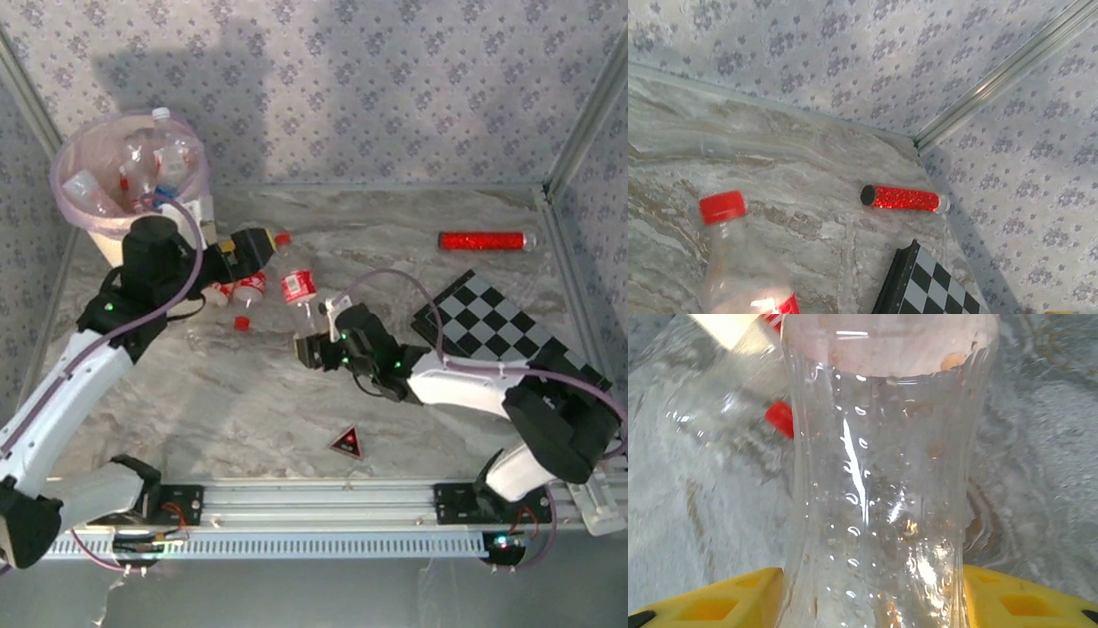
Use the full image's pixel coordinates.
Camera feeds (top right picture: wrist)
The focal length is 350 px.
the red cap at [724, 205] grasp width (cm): 1.9
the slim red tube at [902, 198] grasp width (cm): 4.2
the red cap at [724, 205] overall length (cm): 2.9
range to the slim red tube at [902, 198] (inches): 26.0
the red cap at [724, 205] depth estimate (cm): 23.6
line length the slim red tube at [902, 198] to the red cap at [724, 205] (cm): 46.0
